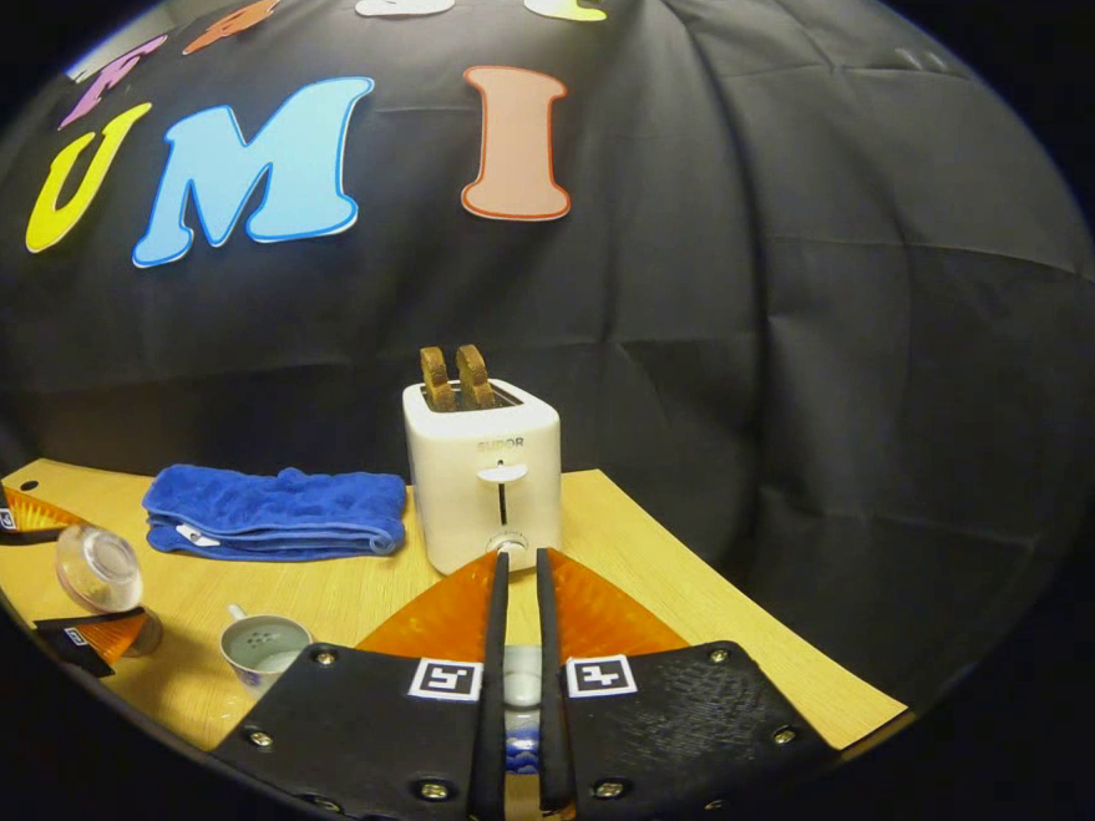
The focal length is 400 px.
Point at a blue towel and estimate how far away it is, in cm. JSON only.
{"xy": [292, 517], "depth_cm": 34.4}
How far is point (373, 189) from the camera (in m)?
0.428
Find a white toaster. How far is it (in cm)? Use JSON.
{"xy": [485, 451], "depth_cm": 28.7}
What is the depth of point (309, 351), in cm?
44.4
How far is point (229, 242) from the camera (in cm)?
37.9
